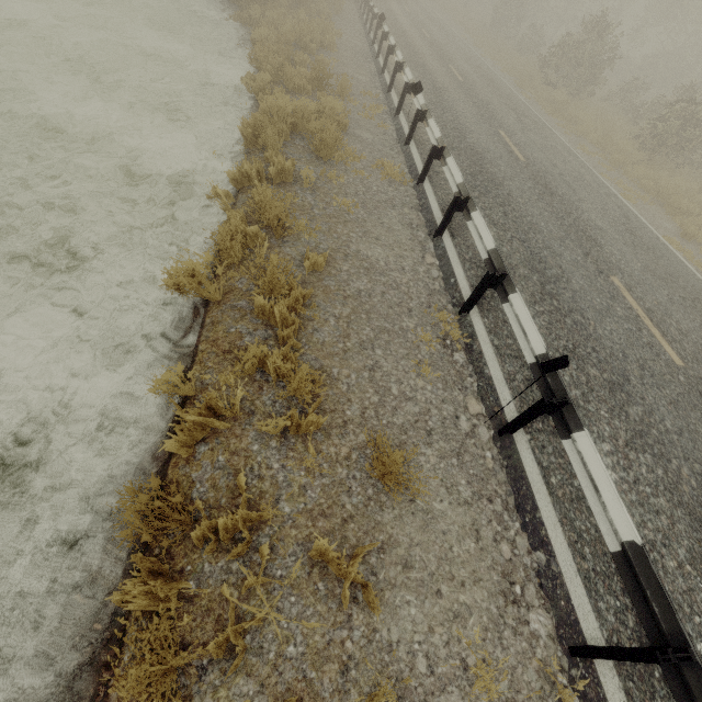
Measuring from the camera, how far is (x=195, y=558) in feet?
9.25

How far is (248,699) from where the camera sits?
2.39 metres

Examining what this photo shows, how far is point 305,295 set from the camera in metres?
4.68

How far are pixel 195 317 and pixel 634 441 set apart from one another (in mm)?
5855

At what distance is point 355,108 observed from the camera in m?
10.2

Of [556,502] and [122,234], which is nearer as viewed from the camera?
[556,502]

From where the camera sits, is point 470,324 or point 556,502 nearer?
point 556,502

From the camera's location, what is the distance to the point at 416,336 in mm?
5000

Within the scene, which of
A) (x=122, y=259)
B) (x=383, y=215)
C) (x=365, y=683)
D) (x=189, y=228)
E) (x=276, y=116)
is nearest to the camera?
(x=365, y=683)

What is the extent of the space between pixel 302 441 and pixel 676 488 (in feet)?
14.7

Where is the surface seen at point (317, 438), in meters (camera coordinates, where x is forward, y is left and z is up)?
(3.67, 0.35, -0.91)

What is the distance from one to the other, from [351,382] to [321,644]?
2.43 metres

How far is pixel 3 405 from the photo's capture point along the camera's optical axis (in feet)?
11.7

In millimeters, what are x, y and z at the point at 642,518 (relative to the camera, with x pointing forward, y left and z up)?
(3850, -3194, -1835)

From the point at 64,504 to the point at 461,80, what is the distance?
18.8 meters

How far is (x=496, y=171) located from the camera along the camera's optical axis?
30.2 feet

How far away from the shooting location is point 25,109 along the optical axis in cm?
687

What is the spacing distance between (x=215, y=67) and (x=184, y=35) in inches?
102

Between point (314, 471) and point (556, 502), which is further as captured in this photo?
point (556, 502)

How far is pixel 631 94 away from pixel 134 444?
30.1m

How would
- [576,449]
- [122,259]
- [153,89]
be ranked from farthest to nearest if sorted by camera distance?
[153,89]
[122,259]
[576,449]

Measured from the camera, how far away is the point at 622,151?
47.4ft

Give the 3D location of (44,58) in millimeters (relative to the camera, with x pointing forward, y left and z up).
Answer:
(8258, 7213, 6877)
